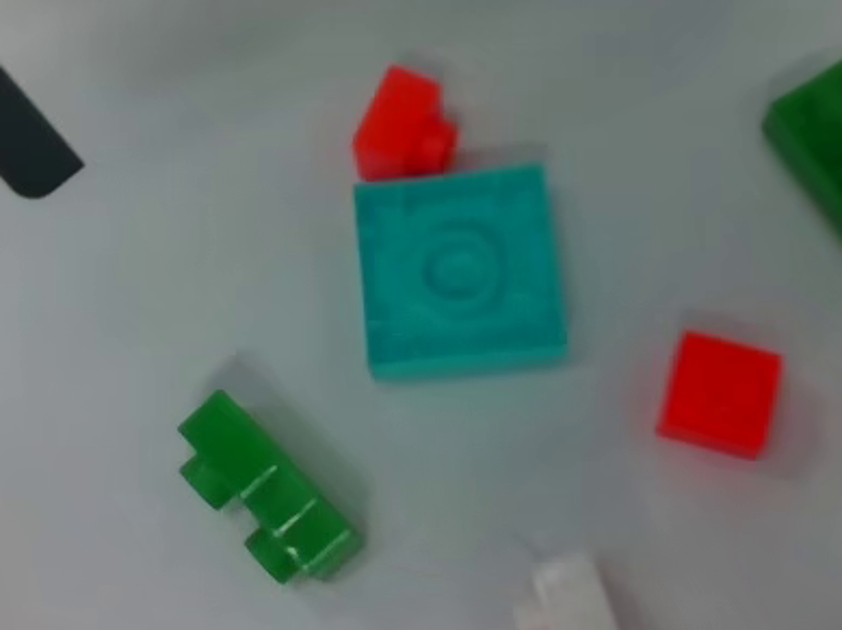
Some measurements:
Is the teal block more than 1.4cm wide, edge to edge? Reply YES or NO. YES.
